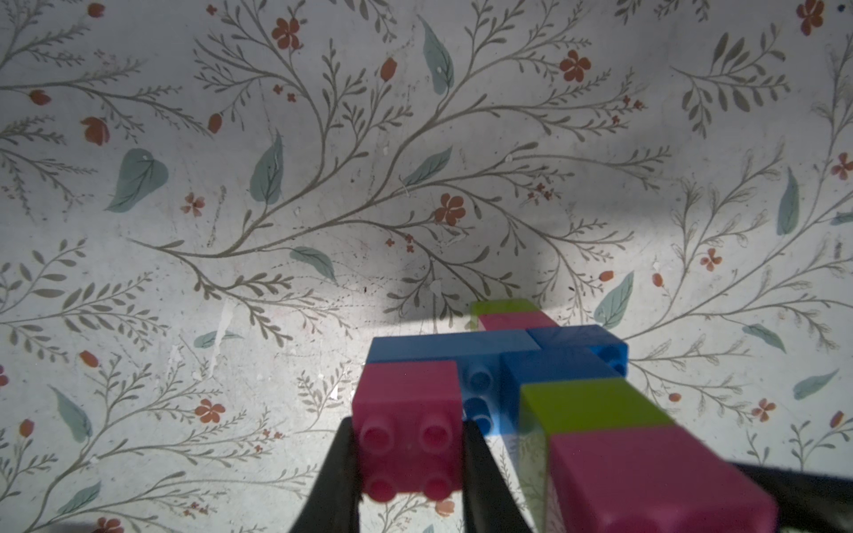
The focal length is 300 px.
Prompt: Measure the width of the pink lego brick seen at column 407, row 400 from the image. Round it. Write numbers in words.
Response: three centimetres

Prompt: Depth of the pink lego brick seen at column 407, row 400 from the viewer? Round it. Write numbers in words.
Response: eight centimetres

